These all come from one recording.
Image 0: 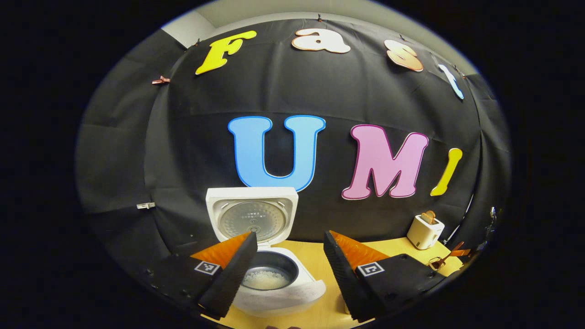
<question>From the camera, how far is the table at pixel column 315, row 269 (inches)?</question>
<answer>18.8 inches</answer>
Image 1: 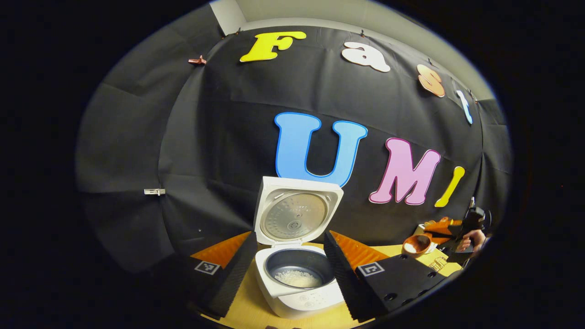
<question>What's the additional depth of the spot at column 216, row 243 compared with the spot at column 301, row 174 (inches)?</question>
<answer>3.8 inches</answer>
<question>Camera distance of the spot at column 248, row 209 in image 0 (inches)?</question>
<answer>14.6 inches</answer>
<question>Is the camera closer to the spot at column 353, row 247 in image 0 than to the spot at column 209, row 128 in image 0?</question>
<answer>yes</answer>
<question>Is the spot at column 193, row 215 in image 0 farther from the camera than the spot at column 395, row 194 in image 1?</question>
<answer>yes</answer>
